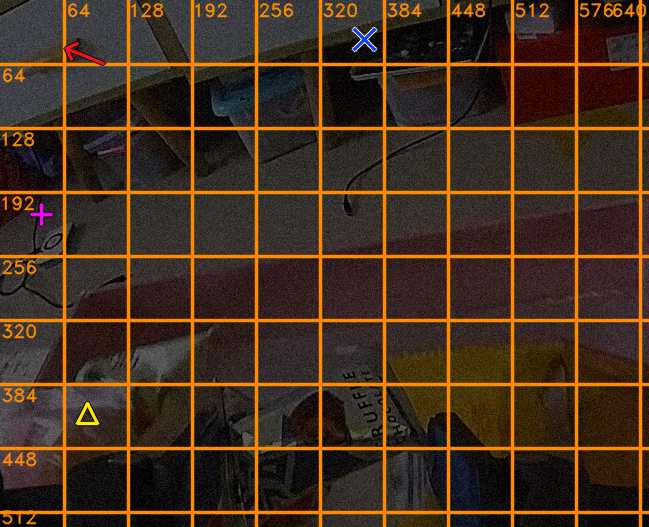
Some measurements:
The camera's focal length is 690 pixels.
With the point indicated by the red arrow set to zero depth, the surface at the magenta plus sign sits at 0.297 m.
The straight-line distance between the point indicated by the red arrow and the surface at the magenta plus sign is 0.404 m.
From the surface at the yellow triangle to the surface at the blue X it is 0.821 m.
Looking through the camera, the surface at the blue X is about 0.942 m away.
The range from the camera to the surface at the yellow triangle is 0.222 m.
